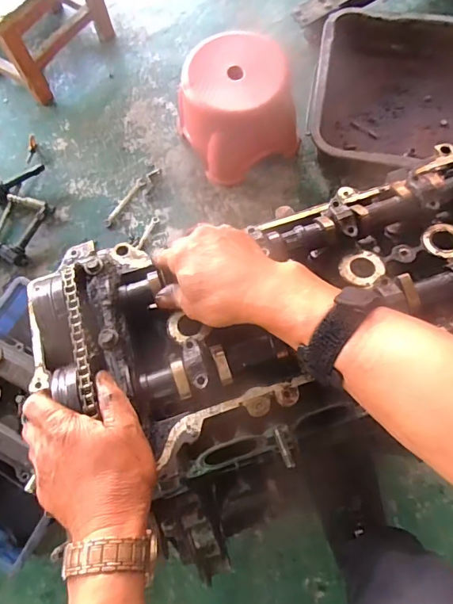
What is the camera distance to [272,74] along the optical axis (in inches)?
36.46

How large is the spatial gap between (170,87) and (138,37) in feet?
0.595

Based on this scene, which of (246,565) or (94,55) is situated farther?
(94,55)

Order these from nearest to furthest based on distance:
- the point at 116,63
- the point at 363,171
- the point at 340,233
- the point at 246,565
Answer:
the point at 340,233
the point at 246,565
the point at 363,171
the point at 116,63

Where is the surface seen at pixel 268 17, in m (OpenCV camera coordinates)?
(0.122, -0.815, 1.266)

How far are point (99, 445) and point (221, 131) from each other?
0.780 metres

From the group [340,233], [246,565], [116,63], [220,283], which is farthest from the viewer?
[116,63]

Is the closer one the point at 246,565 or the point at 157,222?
the point at 246,565

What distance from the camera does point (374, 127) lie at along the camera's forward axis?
1.062m

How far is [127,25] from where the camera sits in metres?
1.177

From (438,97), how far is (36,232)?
1.011 m

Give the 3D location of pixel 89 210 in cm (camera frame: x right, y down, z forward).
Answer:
(-32.5, -21.6, 104.4)

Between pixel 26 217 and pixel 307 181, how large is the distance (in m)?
0.656

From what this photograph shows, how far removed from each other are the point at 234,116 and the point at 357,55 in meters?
0.405

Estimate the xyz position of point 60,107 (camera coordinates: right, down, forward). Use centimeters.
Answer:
(-42.3, -49.6, 112.6)

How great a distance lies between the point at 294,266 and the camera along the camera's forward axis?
327mm

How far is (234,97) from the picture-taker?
91.0 cm

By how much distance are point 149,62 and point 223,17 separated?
0.968ft

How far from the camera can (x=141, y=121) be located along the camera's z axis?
3.620 feet

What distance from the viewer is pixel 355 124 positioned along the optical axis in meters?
1.070

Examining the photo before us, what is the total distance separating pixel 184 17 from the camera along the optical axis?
1.231 m

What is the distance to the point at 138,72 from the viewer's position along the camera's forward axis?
3.740 feet
